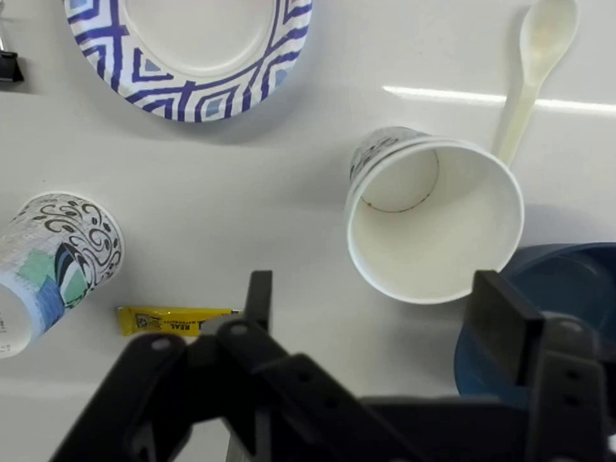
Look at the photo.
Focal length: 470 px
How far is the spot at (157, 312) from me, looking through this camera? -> It's 39.9 cm away.
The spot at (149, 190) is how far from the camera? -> The camera is 36.2 cm from the spot at (149, 190).
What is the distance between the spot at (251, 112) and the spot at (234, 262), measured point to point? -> Roughly 12.3 cm.
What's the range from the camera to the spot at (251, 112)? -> That's 34.0 cm.
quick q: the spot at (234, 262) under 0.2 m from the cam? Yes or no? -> No.
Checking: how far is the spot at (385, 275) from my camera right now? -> The spot at (385, 275) sits about 27.6 cm away.
